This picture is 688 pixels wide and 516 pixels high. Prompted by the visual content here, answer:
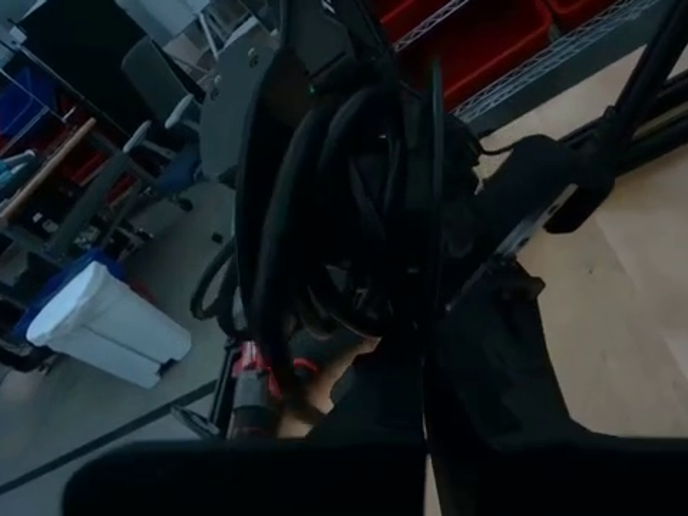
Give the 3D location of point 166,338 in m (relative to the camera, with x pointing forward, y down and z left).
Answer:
(2.467, 0.416, 0.900)

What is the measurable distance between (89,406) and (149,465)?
10.703 feet

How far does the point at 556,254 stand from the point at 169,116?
9.041ft

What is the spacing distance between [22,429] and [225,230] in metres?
1.890

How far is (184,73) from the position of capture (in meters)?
2.814

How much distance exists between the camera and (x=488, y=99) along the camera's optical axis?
1.740 m

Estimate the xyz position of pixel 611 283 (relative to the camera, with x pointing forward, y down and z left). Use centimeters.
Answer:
(36.2, 2.1, -22.1)

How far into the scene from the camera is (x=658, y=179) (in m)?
0.391

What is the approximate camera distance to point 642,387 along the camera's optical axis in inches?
11.79

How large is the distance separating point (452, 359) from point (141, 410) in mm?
2642

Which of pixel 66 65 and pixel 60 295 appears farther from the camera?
pixel 66 65

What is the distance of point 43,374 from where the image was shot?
3694mm

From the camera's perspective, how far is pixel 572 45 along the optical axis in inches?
62.54

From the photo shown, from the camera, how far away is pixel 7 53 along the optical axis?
13.421ft

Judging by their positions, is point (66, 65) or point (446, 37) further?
point (66, 65)

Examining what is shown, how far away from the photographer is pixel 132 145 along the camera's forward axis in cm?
296.6

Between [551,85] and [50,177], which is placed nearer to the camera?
[551,85]
